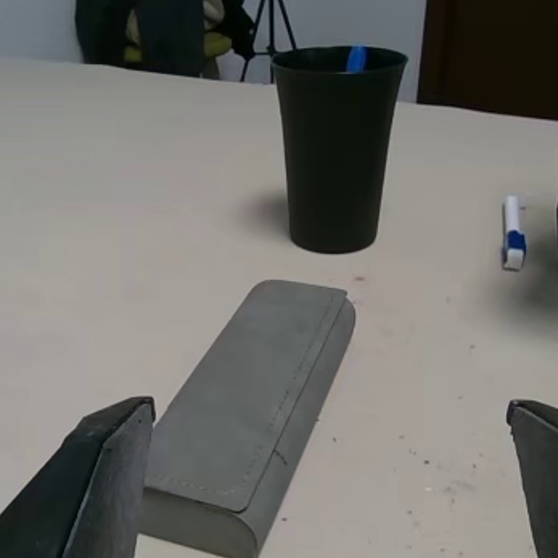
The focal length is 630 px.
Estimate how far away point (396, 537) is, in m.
0.225
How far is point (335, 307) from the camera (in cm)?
30.5
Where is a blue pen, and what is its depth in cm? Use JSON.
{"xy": [357, 57], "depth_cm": 39.4}
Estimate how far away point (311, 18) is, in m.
2.146
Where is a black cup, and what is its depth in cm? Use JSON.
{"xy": [336, 111], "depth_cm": 35.2}
